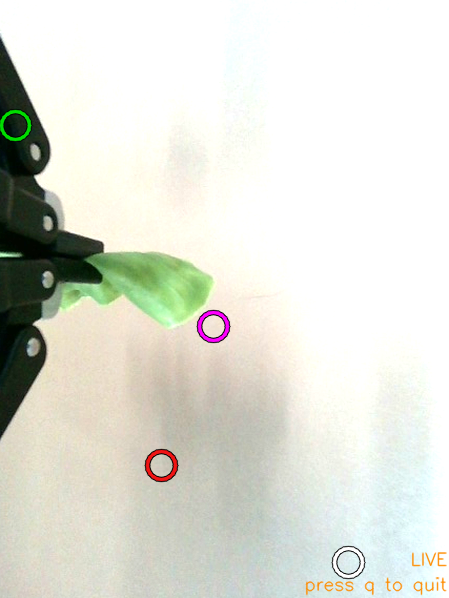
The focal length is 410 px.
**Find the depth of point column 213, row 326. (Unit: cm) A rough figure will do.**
33

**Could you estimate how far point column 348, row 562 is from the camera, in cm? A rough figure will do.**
28

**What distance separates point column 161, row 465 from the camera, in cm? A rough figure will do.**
35

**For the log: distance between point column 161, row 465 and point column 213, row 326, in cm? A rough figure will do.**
13

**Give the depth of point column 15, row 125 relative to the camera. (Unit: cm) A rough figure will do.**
10

